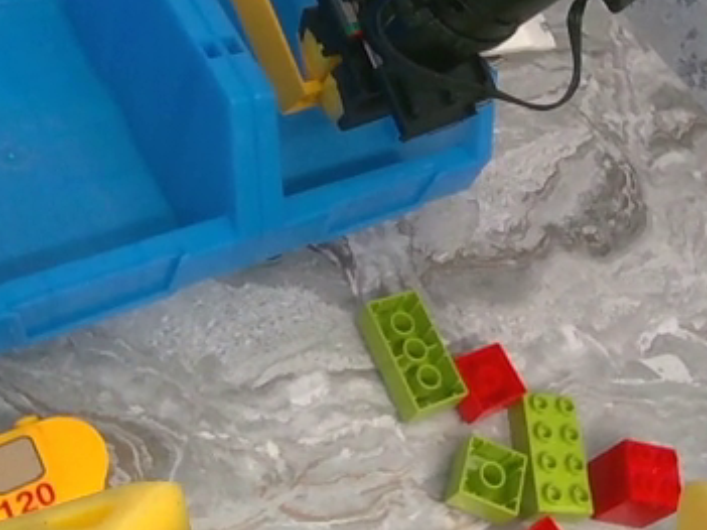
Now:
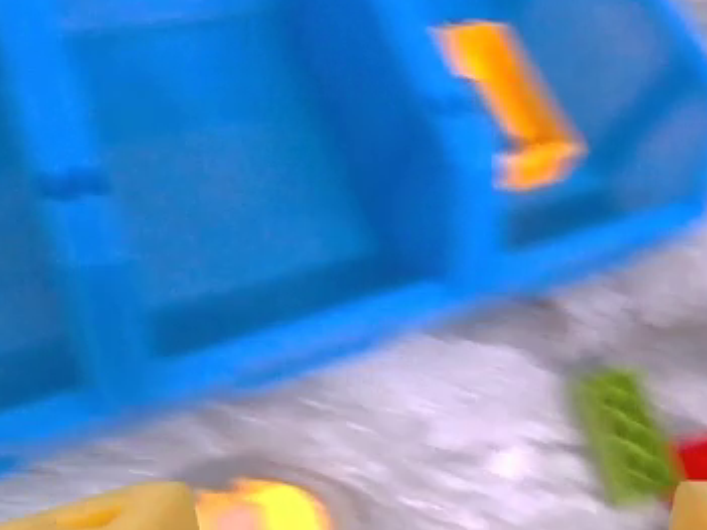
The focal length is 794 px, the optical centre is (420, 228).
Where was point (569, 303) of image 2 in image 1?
[354, 246]
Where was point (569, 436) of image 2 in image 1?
[358, 362]
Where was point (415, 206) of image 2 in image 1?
[187, 151]
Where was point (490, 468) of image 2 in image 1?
[283, 397]
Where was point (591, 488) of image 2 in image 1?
[381, 406]
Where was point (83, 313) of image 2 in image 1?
out of view
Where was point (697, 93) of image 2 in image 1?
hidden
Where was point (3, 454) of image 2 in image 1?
out of view
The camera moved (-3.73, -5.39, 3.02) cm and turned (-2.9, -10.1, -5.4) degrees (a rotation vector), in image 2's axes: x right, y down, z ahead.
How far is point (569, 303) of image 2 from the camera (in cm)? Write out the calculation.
In image 1: (354, 246)
Lens distortion: small
Without the rotation = (354, 246) rotated by (2.9, 10.1, 5.4) degrees = (495, 206)
Parallax in y = 206 - 303 = -97 px
Pixels from centre = 206 - 228 = -22 px
Depth = (focal length * move down - pixels from centre * move ahead) / parallax = (794 * (-5.39) - (-22) * 3.02) / (-97) = (-4279.66 - (-66.44)) / (-97) = -4213.22 / (-97) = 43.4 cm
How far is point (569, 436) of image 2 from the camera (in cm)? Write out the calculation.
In image 1: (358, 362)
Lens distortion: small
Without the rotation = (358, 362) rotated by (2.9, 10.1, 5.4) degrees = (488, 321)
Parallax in y = 321 - 436 = -115 px
Pixels from centre = 321 - 228 = 93 px
Depth = (focal length * move down - pixels from centre * move ahead) / parallax = (794 * (-5.39) - 93 * 3.02) / (-115) = (-4279.66 - 280.86) / (-115) = -4560.52 / (-115) = 39.7 cm
